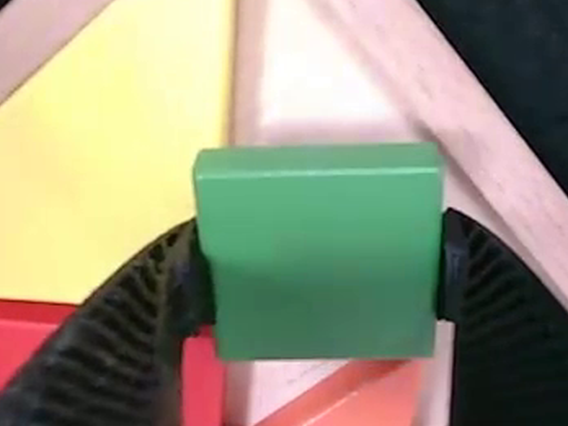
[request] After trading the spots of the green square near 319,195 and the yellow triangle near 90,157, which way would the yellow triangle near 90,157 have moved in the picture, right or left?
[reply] Right.
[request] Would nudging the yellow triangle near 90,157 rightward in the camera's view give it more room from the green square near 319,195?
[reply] No.
